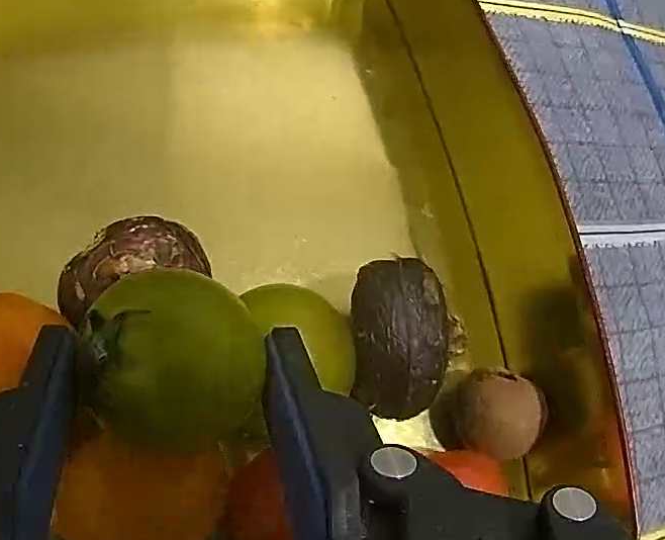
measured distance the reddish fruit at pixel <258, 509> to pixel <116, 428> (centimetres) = 4.0
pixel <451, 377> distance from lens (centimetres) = 17.7
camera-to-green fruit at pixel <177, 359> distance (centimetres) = 10.1
